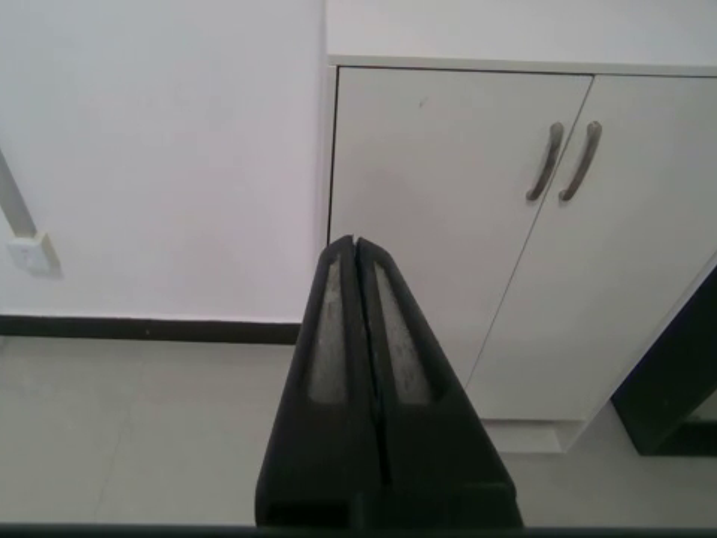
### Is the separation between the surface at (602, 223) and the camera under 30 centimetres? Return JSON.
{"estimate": false}

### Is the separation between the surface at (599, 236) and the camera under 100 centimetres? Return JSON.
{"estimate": true}

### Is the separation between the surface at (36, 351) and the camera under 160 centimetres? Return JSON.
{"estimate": true}

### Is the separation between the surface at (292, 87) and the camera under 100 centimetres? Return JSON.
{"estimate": true}

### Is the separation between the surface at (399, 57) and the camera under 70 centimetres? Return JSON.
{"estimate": true}

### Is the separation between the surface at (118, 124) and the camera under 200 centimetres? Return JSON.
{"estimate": true}

